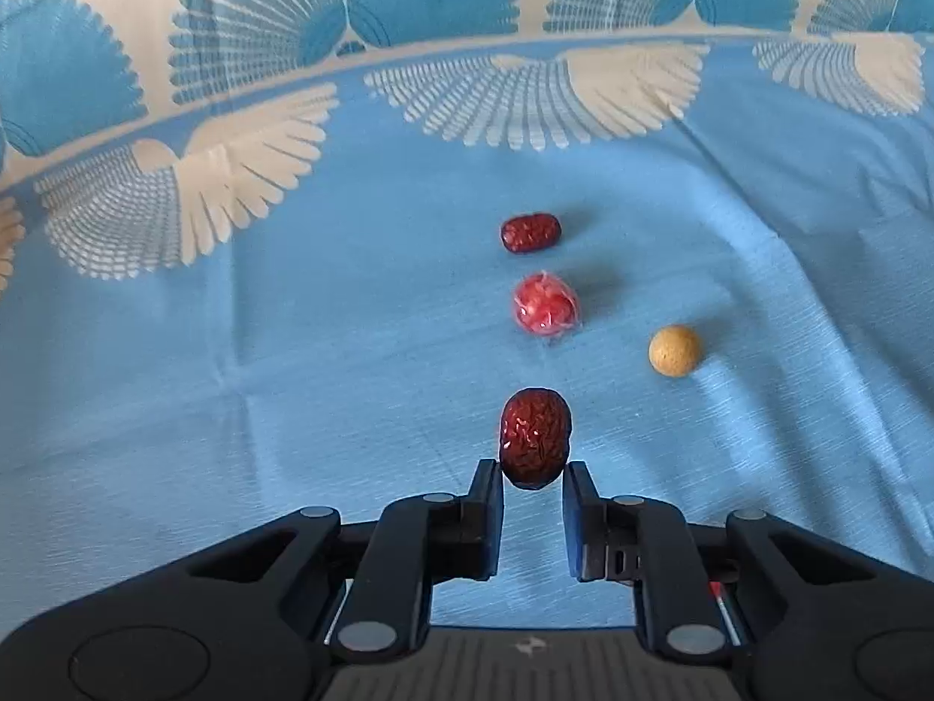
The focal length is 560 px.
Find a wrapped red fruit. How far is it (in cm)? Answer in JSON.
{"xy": [546, 304], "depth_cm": 26.4}
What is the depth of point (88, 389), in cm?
25.5
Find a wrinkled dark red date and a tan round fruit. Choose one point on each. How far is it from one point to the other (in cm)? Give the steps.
Wrinkled dark red date: at (535, 444), depth ~ 13.9 cm
Tan round fruit: at (674, 350), depth ~ 26.2 cm
Difference in the image plane ~ 6.9 cm
Depth difference = 26.2 - 13.9 = 12.3 cm
Distance = sqrt(difference in the image plane**2 + depth difference**2) = sqrt(6.9**2 + 12.3**2) = 14.1 cm
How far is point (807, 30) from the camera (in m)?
0.48
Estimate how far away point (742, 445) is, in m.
0.25
